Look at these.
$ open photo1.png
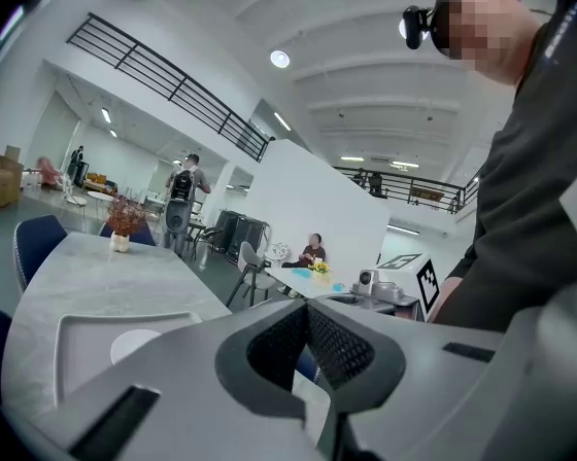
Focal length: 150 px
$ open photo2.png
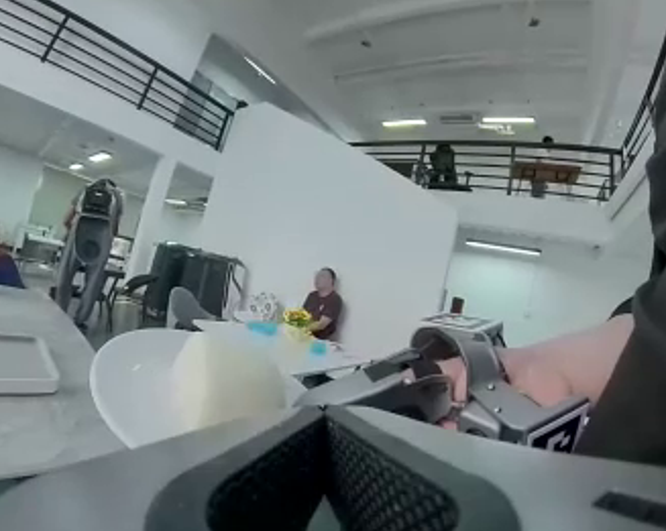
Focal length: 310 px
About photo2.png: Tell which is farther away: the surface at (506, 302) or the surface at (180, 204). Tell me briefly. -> The surface at (180, 204) is deeper.
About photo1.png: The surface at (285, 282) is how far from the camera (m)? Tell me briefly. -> Maybe 1.15 metres.
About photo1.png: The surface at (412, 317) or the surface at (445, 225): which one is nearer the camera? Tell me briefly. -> I'd say the surface at (412, 317).
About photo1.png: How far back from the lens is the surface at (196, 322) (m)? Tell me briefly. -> 0.41 metres, roughly.
